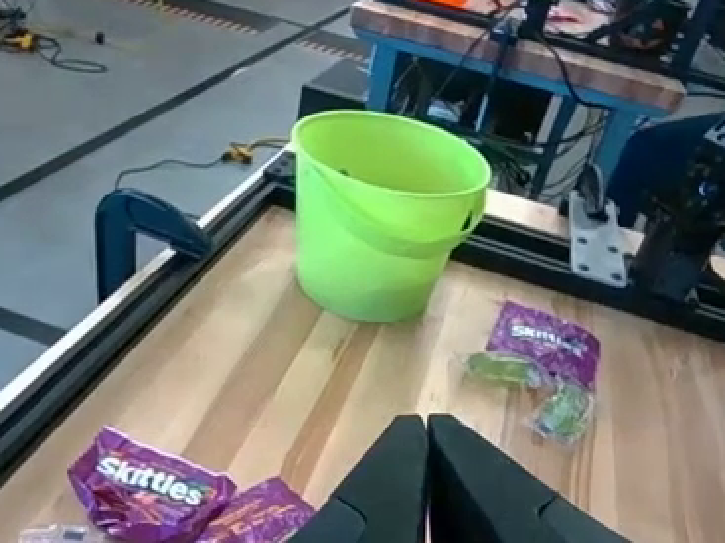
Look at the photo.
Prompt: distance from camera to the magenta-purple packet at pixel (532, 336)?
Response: Somewhere near 50.1 cm.

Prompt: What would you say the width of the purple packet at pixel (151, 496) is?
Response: Looks like 7.4 cm.

